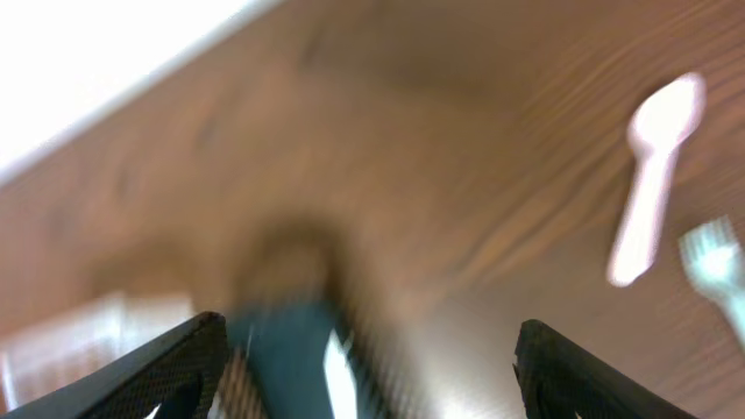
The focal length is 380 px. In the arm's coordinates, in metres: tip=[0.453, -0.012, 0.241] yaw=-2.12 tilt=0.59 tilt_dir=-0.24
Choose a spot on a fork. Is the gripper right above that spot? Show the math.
Fork: pixel (712, 256)
Going straight down, the gripper lands at: (427, 283)
Error right in the image ≈ 0.225 m
Error up in the image ≈ 0.024 m
Image right, in the arm's axes = (cos(yaw), sin(yaw)) = (cos(-2.12), sin(-2.12)) = (-0.522, -0.853)
Image up, in the arm's axes = (-sin(yaw), cos(yaw)) = (0.853, -0.522)
Move = error right · image right + error up · image up = 0.225 · (-0.522, -0.853) + 0.024 · (0.853, -0.522) = (-0.097, -0.204) m
Target = tip + move = (0.453, -0.012) + (-0.097, -0.204) = (0.356, -0.216) m
Distance to move = √((-0.097)² + (-0.204)²) = 0.226 m
Lined up (within 0.02 m)? 0.226 ≥ 0.02, so no
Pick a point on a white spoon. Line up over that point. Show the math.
White spoon: pixel (666, 120)
Going straight down, the gripper lands at: (427, 283)
Error right in the image ≈ 0.202 m
Error up in the image ≈ 0.138 m
Image right, in the arm's axes = (cos(yaw), sin(yaw)) = (cos(-2.12), sin(-2.12)) = (-0.522, -0.853)
Image up, in the arm's axes = (-sin(yaw), cos(yaw)) = (0.853, -0.522)
Move = error right · image right + error up · image up = 0.202 · (-0.522, -0.853) + 0.138 · (0.853, -0.522) = (0.012, -0.244) m
Target = tip + move = (0.453, -0.012) + (0.012, -0.244) = (0.465, -0.256) m
Distance to move = √(0.012² + (-0.244)²) = 0.244 m
Lined up before moving (within 0.02 m)? 0.244 ≥ 0.02, so no
